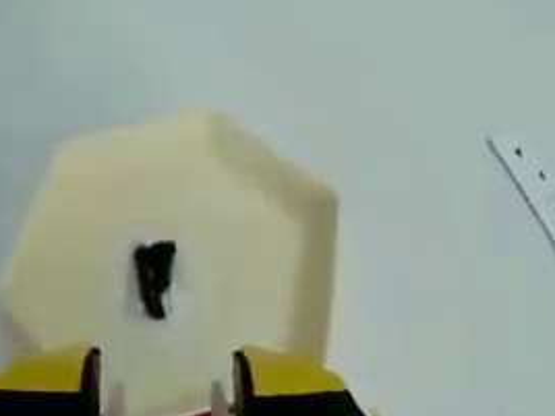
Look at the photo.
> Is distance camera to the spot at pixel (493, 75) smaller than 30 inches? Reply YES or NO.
YES
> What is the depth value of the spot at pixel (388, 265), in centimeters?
Estimated at 31.2 centimeters.
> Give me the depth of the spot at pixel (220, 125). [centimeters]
The depth is 31.4 centimeters.
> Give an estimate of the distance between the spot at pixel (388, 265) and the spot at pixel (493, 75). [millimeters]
About 296 millimeters apart.
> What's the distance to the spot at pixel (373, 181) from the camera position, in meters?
0.349 meters from the camera.
